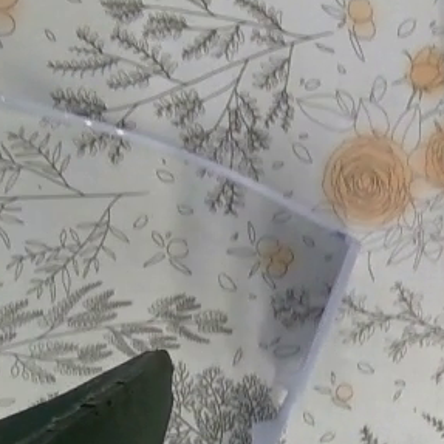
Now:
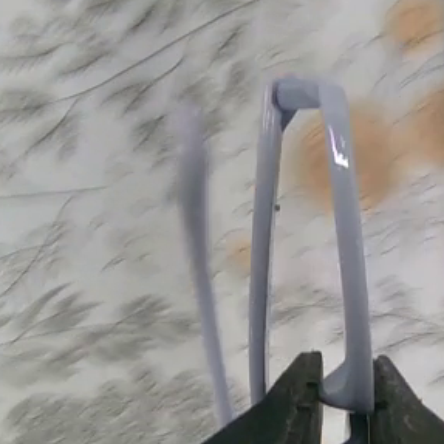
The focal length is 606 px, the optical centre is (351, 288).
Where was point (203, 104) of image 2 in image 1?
[249, 123]
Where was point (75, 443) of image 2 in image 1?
hidden
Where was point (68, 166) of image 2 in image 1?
[116, 169]
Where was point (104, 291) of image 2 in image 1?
[139, 288]
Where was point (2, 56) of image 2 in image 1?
[61, 63]
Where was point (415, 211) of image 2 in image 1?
[423, 227]
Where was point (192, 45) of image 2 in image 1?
[242, 72]
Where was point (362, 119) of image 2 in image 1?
[383, 147]
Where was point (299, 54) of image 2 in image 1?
[334, 89]
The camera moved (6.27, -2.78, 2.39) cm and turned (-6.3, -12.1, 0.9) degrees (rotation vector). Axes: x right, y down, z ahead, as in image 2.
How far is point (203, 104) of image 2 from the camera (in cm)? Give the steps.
Match in image 1: (249, 123)
Lens distortion: small
Without the rotation = (249, 123) rotated by (6.3, 12.1, -0.9) degrees = (374, 52)
Parallax in x = 374 - 203 = 171 px
Pixels from centre = 374 - 351 = 23 px
Depth = (focal length * move right - pixels from centre * move ahead) / parallax = (606 * 6.27 - 23 * 2.39) / 171 = (3799.62 - 54.97) / 171 = 3744.65 / 171 = 21.9 cm
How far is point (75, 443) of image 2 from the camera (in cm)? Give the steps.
Match in image 1: hidden, so can't triangulate
Depth by eye ≈ 24.6 cm
